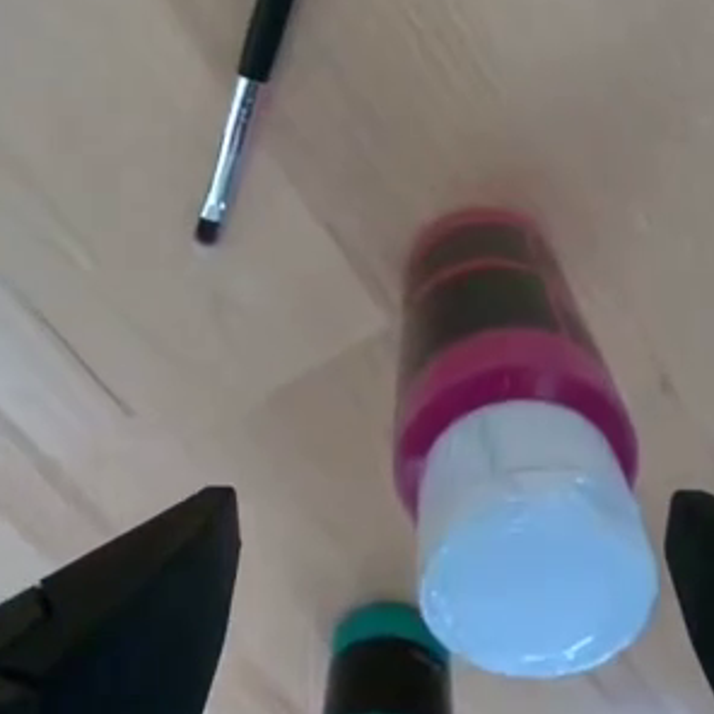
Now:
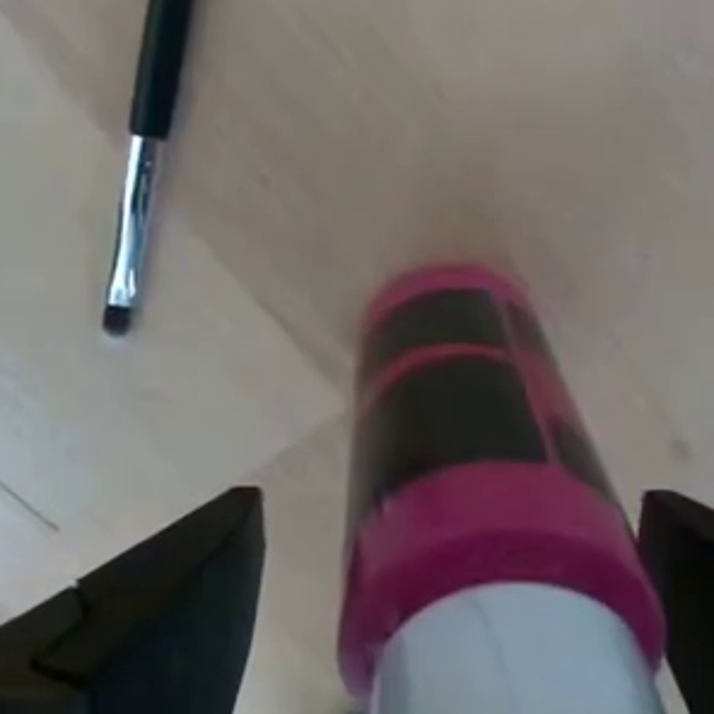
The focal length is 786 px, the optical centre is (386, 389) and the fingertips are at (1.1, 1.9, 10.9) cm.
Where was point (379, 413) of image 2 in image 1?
[428, 305]
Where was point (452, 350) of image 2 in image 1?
[489, 262]
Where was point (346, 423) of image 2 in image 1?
[390, 335]
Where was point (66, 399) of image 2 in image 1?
[154, 298]
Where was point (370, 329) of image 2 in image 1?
[416, 258]
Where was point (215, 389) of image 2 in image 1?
[281, 299]
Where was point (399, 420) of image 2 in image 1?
[447, 303]
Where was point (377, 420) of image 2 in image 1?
[426, 310]
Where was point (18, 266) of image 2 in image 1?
[129, 180]
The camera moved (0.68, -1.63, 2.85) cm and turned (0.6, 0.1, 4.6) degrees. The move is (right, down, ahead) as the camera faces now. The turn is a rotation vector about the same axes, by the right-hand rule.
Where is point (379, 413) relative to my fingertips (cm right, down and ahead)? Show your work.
Same point in image 1: (428, 305)
Lens distortion: small
Without the rotation = (428, 305) rotated by (-0.6, -0.1, -4.6) degrees = (420, 310)
Parallax in y = 310 - 413 = -103 px
Pixels from centre = 310 - 389 = -79 px
Depth = (focal length * move down - pixels from centre * move ahead) / parallax = (786 * (-1.63) - (-79) * 2.85) / (-103) = (-1281.18 - (-225.15)) / (-103) = -1056.03 / (-103) = 10.3 cm
Right of the camera = (x - centre x) * depth / focal length = (379 - 386) * 10.3 / 786 = -0.1 cm
Down from the camera = (y - centre y) * depth / focal length = (413 - 389) * 10.3 / 786 = 0.3 cm
Offset = (right, down, depth) - fingertips = (-0.1, 0.3, 10.3) - (1.1, 1.9, 10.9) = (-1.2, -1.6, -0.6) cm
Between the fingers? maybe
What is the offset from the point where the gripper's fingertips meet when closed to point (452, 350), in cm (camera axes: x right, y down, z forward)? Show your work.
Same point in image 1: (489, 262)
Lens distortion: small
Without the rotation = (489, 262) rotated by (-0.6, -0.1, -4.6) degrees = (477, 263)
Parallax in y = 263 - 350 = -87 px
Pixels from centre = 263 - 389 = -126 px
Depth = (focal length * move down - pixels from centre * move ahead) / parallax = (786 * (-1.63) - (-126) * 2.85) / (-87) = (-1281.18 - (-359.1)) / (-87) = -922.08 / (-87) = 10.6 cm
Right of the camera = (x - centre x) * depth / focal length = (452 - 386) * 10.6 / 786 = 0.9 cm
Down from the camera = (y - centre y) * depth / focal length = (350 - 389) * 10.6 / 786 = -0.5 cm
Offset = (right, down, depth) - fingertips = (0.9, -0.5, 10.6) - (1.1, 1.9, 10.9) = (-0.2, -2.4, -0.3) cm
Between the fingers? no
